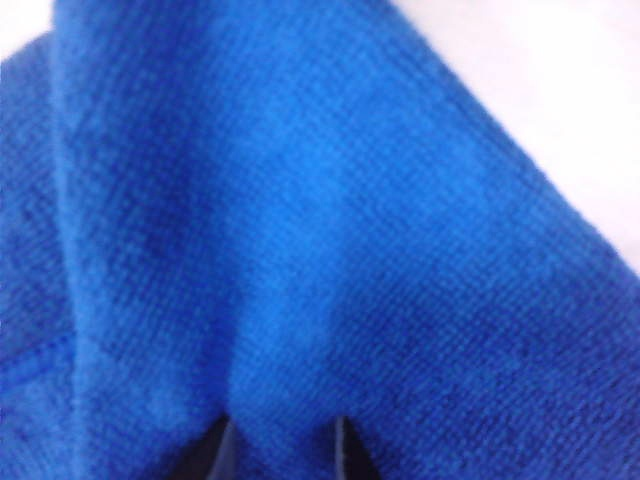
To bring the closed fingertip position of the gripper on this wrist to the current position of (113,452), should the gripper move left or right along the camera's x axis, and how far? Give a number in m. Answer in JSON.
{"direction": "left", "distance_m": 0.030}

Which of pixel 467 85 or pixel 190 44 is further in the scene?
pixel 467 85

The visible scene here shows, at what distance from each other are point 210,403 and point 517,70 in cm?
9.7

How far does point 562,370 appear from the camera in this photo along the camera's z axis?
9.6 centimetres

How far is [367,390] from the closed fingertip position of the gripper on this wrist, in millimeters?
19

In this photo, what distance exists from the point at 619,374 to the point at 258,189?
0.083 meters

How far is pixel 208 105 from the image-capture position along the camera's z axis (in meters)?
0.082

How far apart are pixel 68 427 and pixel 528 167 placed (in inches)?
4.54

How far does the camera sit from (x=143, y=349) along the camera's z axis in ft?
0.269

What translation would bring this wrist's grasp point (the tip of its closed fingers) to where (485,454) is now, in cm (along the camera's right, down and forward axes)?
(4.2, 0.7, 0.0)

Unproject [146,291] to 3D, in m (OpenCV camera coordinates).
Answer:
(-0.032, 0.009, 0.080)

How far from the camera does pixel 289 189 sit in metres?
0.090

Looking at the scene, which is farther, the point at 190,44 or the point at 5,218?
the point at 5,218

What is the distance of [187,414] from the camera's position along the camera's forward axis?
8.7 cm

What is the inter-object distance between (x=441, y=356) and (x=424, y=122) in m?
0.048

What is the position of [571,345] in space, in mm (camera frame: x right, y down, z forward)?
(51, 22, 95)

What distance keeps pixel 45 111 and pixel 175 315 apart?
5.4 cm

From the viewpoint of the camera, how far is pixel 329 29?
0.085 m

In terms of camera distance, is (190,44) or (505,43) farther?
(505,43)

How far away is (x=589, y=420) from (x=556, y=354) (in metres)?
0.015

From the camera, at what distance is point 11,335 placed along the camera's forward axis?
0.331 ft

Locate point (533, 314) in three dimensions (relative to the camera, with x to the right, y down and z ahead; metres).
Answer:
(0.043, 0.015, 0.095)

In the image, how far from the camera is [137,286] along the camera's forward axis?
0.261 feet

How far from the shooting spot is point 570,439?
95 millimetres
